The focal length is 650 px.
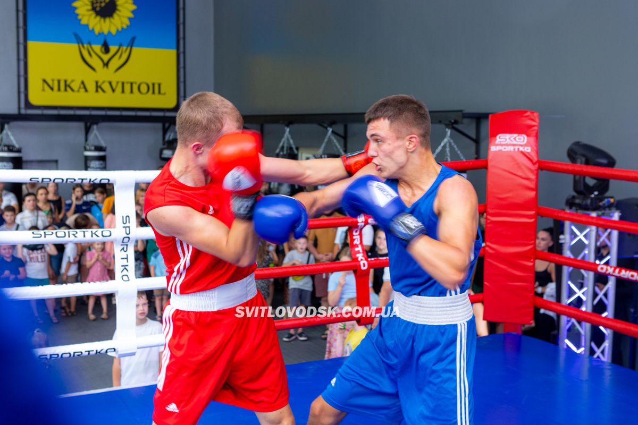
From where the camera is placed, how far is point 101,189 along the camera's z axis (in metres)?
8.05

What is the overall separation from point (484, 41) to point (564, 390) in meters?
4.50

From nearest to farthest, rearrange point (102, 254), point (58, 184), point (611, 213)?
point (611, 213)
point (102, 254)
point (58, 184)

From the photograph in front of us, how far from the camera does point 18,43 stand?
1080 centimetres

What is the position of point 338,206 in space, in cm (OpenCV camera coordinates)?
(7, -2, 222)

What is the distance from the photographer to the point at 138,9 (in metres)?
11.5

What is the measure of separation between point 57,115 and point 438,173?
9.29m

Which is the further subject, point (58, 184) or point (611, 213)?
point (58, 184)

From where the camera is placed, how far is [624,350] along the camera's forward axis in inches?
164

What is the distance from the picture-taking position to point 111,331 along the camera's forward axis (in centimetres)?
672

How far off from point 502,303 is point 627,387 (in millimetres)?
764

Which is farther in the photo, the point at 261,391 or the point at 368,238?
the point at 368,238

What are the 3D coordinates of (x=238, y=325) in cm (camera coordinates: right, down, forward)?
(-25, 35, 201)

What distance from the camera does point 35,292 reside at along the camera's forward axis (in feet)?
8.22

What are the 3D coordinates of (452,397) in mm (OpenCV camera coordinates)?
(389, 539, 1904)

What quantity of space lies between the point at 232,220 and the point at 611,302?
105 inches

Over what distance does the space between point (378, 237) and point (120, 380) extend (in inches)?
86.1

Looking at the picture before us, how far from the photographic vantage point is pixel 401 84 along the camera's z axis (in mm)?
7723

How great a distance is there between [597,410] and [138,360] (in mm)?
2367

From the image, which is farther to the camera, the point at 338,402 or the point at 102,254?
the point at 102,254

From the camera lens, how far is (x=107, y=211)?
717 cm

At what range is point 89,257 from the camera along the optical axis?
6.84 meters

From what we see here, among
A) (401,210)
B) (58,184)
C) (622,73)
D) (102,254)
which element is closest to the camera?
(401,210)
